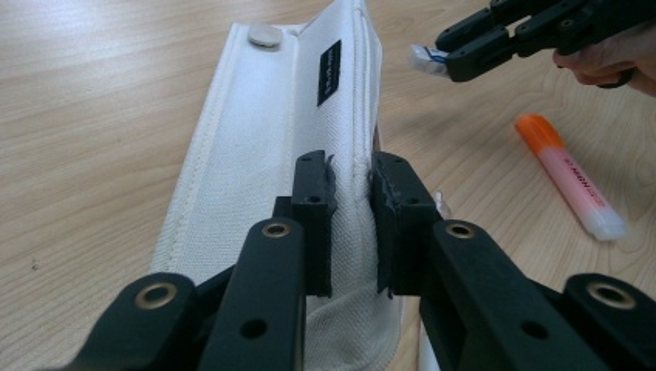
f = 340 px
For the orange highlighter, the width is 2.1 cm.
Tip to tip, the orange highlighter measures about 12.1 cm.
